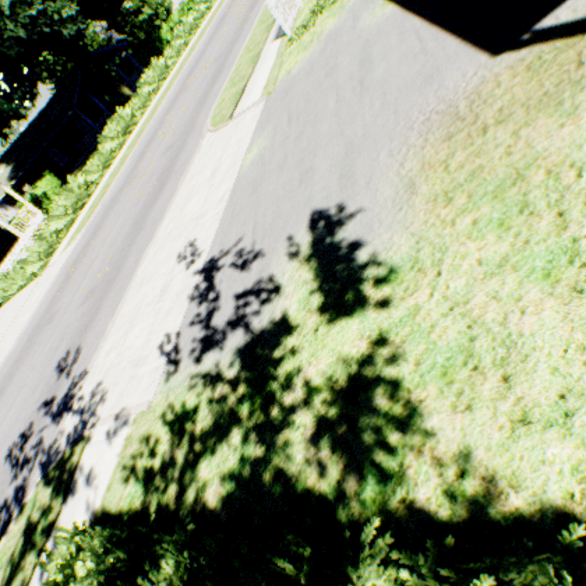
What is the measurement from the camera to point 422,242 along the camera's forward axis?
548 cm

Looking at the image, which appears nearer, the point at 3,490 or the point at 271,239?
the point at 271,239

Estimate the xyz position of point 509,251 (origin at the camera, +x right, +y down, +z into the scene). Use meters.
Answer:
(2.13, -0.39, 4.57)

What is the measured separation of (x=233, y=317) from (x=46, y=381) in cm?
771

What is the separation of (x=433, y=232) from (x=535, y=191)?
1.09 metres

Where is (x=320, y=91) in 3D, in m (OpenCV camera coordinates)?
(0.60, -4.71, 10.86)

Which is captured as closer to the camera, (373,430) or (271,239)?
(373,430)

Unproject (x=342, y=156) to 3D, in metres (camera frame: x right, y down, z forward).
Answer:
(0.85, -2.39, 8.14)

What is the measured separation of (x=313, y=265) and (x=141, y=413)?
12.5 ft

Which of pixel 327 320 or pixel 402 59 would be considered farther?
pixel 402 59

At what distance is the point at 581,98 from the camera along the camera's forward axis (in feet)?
17.1

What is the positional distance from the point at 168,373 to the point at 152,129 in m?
21.8

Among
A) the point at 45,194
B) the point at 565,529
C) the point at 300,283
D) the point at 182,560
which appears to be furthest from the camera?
the point at 45,194

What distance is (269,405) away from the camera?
549 centimetres

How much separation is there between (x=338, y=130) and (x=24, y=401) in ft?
36.5

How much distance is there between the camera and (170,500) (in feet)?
18.5

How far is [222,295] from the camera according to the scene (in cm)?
807

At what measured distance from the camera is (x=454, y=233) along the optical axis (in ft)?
17.1

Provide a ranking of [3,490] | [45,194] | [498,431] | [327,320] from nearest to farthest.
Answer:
[498,431], [327,320], [3,490], [45,194]

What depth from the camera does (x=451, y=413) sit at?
3.92 m

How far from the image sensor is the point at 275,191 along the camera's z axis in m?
9.18

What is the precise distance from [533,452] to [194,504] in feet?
12.6

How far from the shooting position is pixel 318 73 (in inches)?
460
